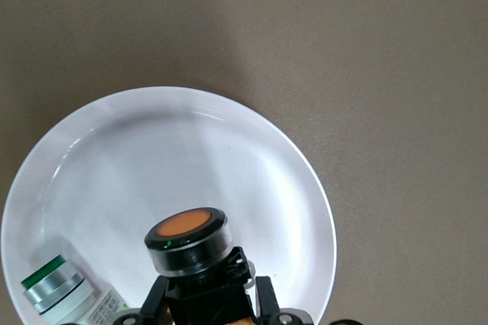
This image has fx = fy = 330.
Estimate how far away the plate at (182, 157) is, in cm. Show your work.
True span ≈ 17.7 cm
Opposite edges: (2, 217), (327, 199)
Apparent span = sqrt((327 - 2)^2 + (217 - 199)^2) = 325 px
Distance from the camera = focal length * true span / apparent span = 330 * 17.7 / 325 = 18.0 cm
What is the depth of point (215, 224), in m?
0.13
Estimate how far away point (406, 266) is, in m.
0.20
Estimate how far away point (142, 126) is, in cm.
18.3
